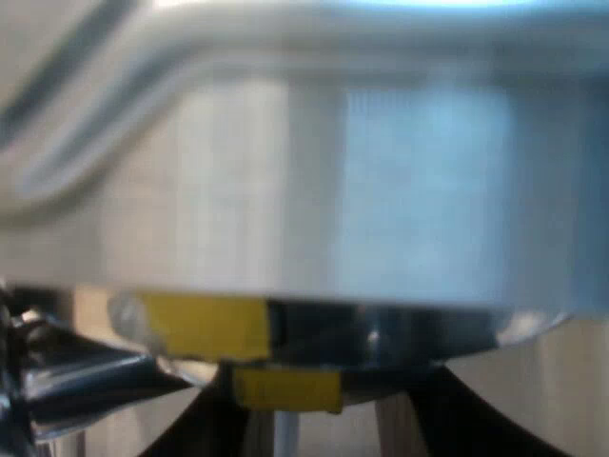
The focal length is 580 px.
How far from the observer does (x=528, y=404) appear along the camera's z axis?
0.350m

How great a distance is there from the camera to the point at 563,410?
34.8 centimetres

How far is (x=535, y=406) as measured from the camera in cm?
35.0
